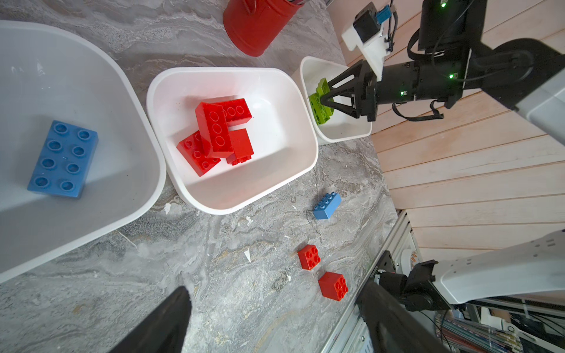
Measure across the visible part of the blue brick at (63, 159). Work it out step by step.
Actual span ≈ 6.3 cm
Endpoints: (52, 194), (75, 125)
Apparent span = √((75 - 52)² + (194 - 125)²) = 73 px
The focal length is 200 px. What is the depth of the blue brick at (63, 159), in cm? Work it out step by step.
Depth = focal length × actual span / apparent span = 200 × 6.3 / 73 = 17.3 cm
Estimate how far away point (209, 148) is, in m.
0.243
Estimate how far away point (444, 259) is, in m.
0.672
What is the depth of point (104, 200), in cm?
20.7
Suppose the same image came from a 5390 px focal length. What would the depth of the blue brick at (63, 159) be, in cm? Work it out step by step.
Depth = focal length × actual span / apparent span = 5390 × 6.3 / 73 = 465.2 cm
